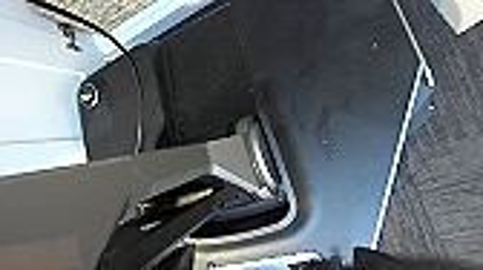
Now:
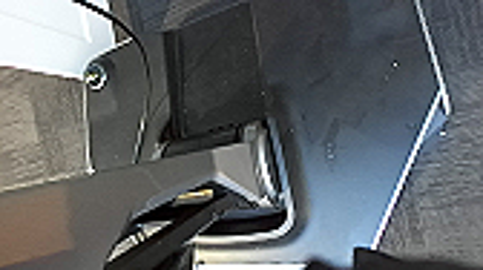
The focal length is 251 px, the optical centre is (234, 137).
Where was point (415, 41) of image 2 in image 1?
[390, 21]
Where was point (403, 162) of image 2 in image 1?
[396, 137]
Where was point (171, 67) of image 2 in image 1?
[160, 77]
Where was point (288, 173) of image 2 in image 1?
[286, 164]
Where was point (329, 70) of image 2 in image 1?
[312, 59]
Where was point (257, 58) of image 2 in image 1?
[242, 57]
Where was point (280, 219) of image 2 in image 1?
[283, 212]
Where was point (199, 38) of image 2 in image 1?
[185, 46]
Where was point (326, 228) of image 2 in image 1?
[329, 213]
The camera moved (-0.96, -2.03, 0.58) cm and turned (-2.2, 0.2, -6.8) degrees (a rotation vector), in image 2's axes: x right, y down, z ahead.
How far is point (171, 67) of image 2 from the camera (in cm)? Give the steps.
In image 1: (160, 77)
Lens distortion: small
Corrected for the turn = (160, 77) rotated by (2.2, -0.2, 6.8) degrees = (167, 58)
Parallax in y = 58 - 67 = -9 px, too small to triangulate
Estimated depth ~ 51.0 cm
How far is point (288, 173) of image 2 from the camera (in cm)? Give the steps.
In image 1: (286, 164)
Lens distortion: small
Corrected for the turn = (286, 164) rotated by (2.2, -0.2, 6.8) degrees = (282, 160)
Parallax in y = 160 - 173 = -13 px
Pixels from centre = 160 - 137 = 23 px
Depth = (focal length * move down - pixels from centre * move ahead) / parallax = (251 * (-2.03) - 23 * 0.58) / (-13) = (-509.53 - 13.34) / (-13) = -522.87 / (-13) = 40.2 cm
